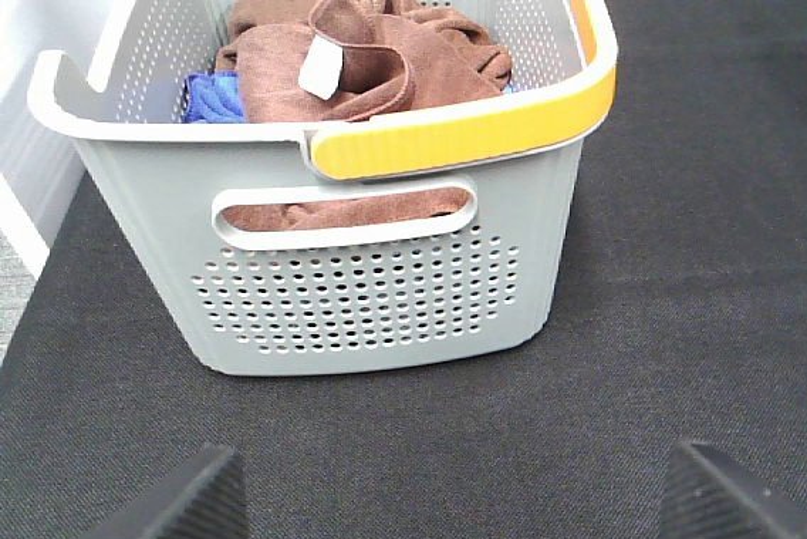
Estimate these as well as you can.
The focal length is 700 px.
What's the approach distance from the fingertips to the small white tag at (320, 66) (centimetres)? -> 37.5 centimetres from the fingertips.
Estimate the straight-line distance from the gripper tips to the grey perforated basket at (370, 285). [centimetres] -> Roughly 25.0 centimetres.
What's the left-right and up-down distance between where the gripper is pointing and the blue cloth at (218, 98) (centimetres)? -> Go 15.7 centimetres left and 3.5 centimetres up.
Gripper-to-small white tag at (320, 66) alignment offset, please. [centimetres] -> Slide 7.9 centimetres left and 5.8 centimetres up.
